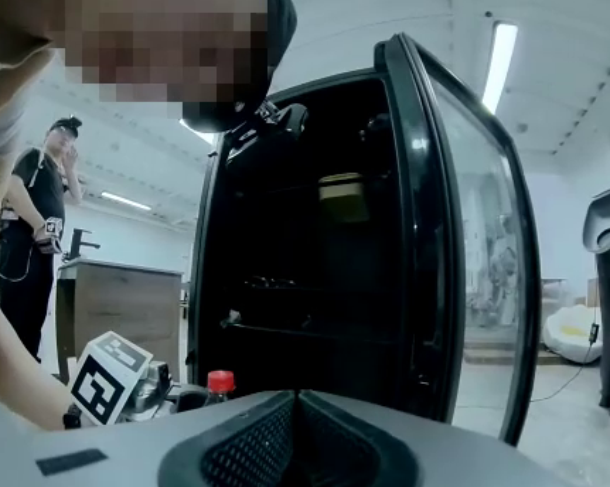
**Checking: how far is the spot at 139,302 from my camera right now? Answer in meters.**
approximately 0.67 metres

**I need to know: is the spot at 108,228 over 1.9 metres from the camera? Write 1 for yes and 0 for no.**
1

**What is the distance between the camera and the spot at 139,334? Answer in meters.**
approximately 0.64 metres

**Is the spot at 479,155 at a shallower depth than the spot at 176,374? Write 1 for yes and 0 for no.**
0

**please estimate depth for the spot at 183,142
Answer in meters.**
approximately 2.99 metres

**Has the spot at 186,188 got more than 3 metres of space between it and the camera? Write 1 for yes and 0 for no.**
1

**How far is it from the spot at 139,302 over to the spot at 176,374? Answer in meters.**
approximately 0.38 metres

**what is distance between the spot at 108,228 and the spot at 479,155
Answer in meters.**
approximately 7.60 metres

